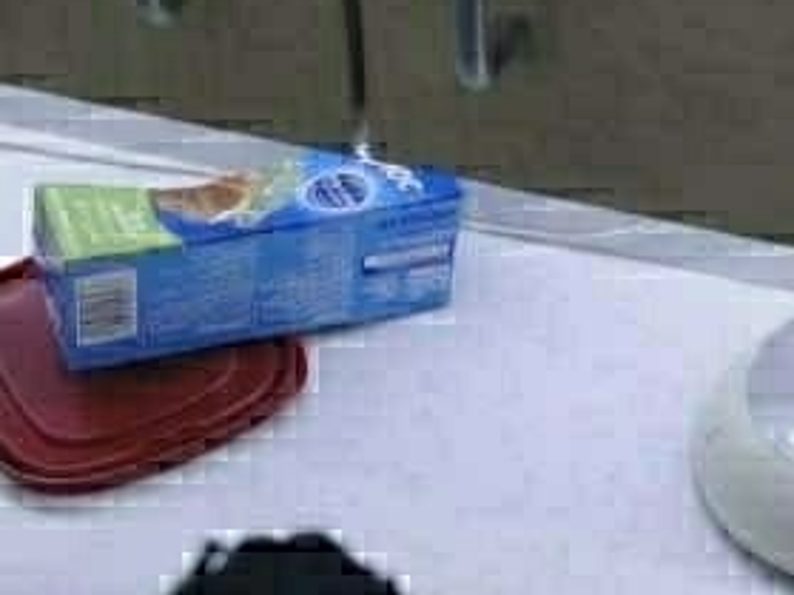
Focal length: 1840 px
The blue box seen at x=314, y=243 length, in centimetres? Approximately 17.6 centimetres.
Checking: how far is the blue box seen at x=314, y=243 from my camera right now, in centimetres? 78.0 centimetres or so.
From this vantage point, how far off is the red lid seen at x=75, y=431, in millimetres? Estimated at 789 millimetres.
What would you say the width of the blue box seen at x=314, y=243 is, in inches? It measures about 2.8 inches.
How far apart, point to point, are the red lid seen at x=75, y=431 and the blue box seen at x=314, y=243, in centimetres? 13.0 centimetres
